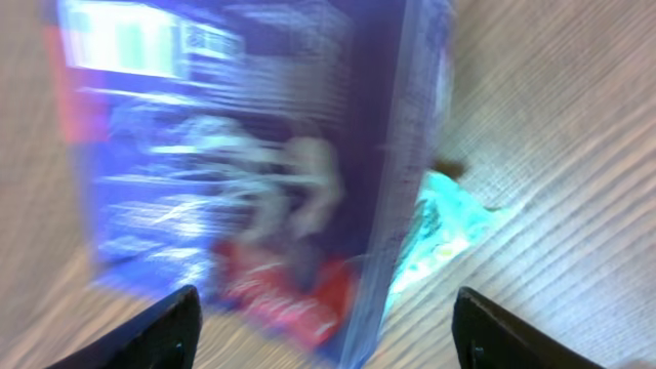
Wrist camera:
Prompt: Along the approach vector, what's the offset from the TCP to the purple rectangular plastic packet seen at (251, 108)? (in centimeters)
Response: 8.4cm.

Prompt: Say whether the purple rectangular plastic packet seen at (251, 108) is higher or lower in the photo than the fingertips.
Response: Higher.

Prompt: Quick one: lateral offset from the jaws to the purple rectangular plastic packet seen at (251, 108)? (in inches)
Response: Left 1.4in.

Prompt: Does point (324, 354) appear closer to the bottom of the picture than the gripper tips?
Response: Yes.

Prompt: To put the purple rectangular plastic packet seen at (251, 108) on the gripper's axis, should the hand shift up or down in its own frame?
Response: Up.

